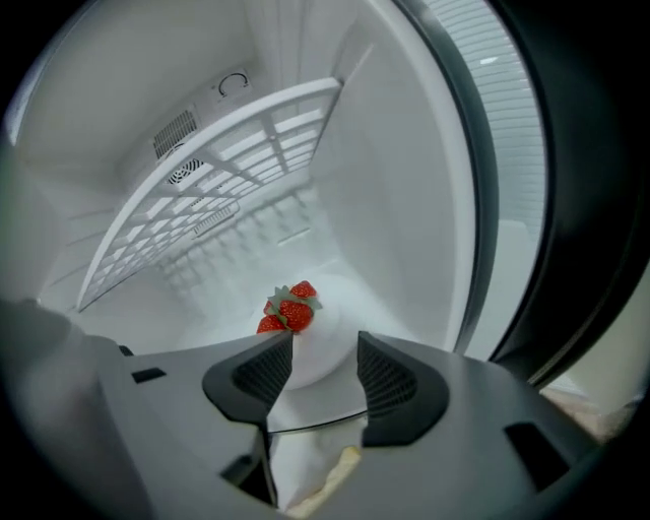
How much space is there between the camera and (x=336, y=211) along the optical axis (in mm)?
171

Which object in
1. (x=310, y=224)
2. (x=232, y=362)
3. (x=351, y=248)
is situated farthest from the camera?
(x=310, y=224)

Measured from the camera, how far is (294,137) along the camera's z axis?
8.7 cm

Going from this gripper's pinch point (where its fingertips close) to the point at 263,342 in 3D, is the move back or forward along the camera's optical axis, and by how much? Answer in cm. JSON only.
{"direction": "back", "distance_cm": 2.2}

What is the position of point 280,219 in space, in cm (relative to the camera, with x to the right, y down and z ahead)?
(-6.8, -5.9, 22.7)

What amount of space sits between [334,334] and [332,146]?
156mm

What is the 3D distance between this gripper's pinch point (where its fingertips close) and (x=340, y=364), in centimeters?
4.2

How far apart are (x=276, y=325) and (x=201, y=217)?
0.171 meters

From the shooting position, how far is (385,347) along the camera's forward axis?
0.078 m

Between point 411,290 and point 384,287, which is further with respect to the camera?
point 384,287

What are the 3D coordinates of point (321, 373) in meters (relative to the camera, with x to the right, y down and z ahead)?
(-0.003, 0.092, 0.106)

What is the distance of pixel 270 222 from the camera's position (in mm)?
226

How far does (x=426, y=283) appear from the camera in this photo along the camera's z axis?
70mm

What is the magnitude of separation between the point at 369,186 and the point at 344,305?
0.393 feet

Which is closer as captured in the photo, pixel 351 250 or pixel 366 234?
pixel 366 234

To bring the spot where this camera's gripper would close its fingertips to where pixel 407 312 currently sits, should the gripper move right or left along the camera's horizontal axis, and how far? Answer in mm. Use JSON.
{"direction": "right", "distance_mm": 67}

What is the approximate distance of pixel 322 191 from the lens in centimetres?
19.0

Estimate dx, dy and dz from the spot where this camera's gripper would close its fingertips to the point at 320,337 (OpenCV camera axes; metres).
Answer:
(0.002, 0.022, 0.029)

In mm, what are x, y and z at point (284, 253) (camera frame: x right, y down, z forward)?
(-66, -8, 246)

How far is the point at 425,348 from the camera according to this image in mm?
70

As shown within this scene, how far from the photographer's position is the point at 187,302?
0.239m

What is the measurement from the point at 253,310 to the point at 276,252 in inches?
4.88

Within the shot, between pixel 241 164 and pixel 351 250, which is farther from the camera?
pixel 351 250

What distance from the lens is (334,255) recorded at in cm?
25.8

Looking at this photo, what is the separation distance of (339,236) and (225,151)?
16.8 cm

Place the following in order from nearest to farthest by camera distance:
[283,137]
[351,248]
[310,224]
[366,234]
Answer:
[283,137], [366,234], [351,248], [310,224]

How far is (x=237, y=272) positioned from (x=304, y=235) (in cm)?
13.3
